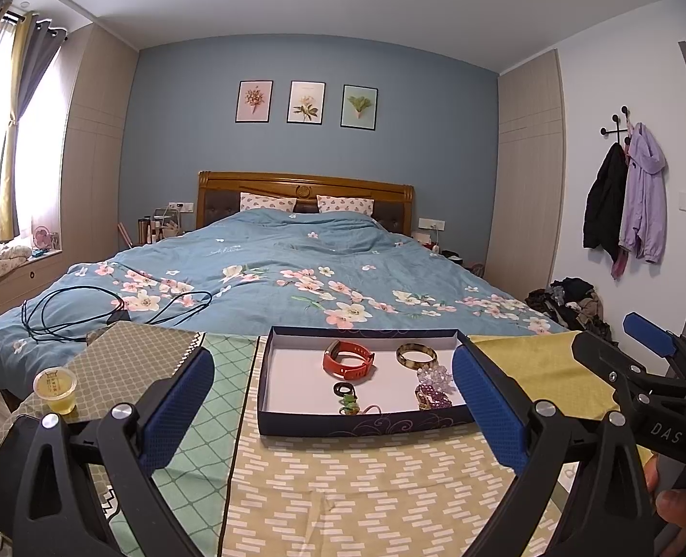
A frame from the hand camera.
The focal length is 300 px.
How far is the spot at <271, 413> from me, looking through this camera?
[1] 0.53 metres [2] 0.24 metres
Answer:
[2] 0.24 metres
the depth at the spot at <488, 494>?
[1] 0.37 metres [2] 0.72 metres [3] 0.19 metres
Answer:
[3] 0.19 metres
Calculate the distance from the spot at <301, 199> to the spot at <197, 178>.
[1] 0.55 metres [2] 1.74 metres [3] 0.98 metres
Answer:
[3] 0.98 metres
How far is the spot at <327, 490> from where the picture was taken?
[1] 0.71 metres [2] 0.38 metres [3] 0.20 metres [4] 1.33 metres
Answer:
[3] 0.20 metres
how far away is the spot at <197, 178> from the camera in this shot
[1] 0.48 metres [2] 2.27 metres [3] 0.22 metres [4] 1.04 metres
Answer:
[2] 2.27 metres
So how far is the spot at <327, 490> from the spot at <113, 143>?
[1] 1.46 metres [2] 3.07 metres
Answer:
[2] 3.07 metres
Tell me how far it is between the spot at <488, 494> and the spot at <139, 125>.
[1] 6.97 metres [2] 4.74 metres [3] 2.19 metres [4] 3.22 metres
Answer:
[4] 3.22 metres
